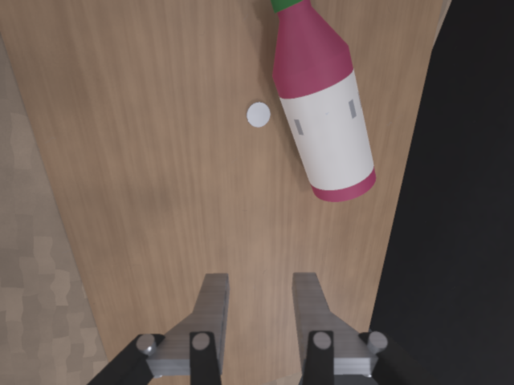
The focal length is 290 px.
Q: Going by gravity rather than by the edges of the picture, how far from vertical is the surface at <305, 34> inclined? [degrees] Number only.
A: 57
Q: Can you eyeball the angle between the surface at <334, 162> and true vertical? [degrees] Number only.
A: 61
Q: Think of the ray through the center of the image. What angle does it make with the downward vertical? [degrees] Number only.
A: 30
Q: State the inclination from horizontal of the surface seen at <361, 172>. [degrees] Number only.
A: 10
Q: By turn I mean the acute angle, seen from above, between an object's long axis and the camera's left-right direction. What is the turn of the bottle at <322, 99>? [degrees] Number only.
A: 67
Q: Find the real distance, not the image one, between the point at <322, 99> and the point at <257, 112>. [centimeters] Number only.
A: 7.2
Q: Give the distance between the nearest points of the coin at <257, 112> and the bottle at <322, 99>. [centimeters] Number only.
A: 1.6
